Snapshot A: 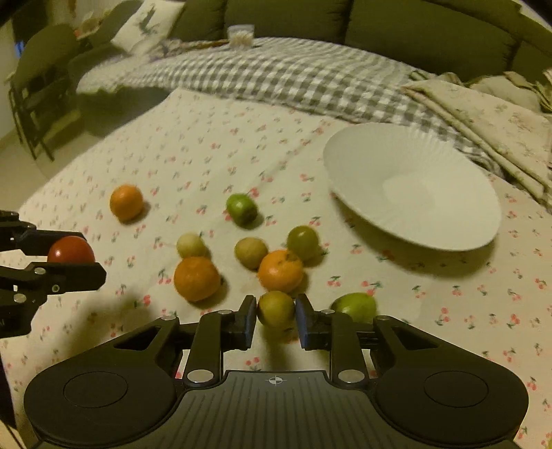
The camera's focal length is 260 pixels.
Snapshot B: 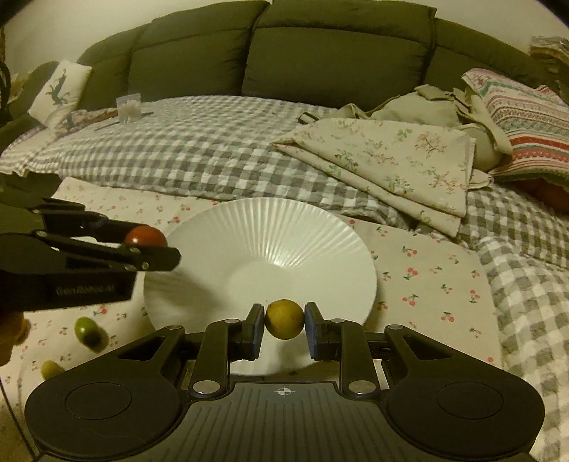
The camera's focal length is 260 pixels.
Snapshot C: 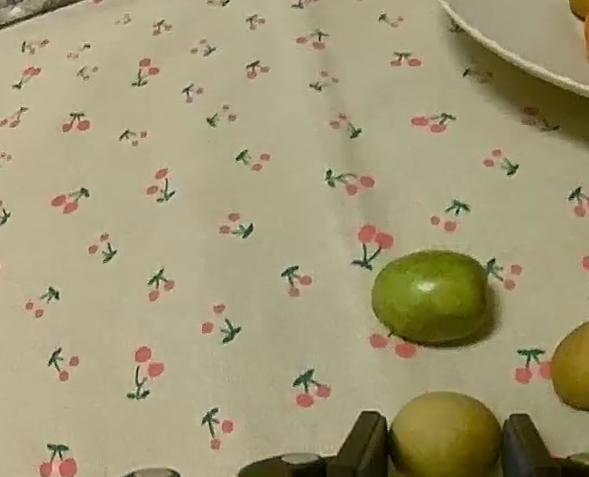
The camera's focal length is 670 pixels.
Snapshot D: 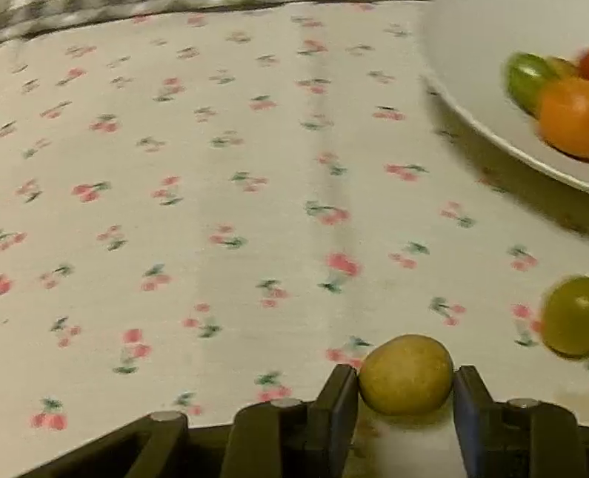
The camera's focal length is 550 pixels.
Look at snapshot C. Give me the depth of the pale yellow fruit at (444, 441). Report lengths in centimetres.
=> 14.3
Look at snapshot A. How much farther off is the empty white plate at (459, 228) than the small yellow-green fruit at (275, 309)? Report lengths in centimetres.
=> 7.3
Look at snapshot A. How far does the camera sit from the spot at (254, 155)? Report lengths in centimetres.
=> 31.8
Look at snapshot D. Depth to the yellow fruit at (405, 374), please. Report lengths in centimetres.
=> 14.3
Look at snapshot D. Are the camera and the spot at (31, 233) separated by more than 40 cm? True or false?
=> false
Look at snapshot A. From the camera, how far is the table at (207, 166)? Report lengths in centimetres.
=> 31.1
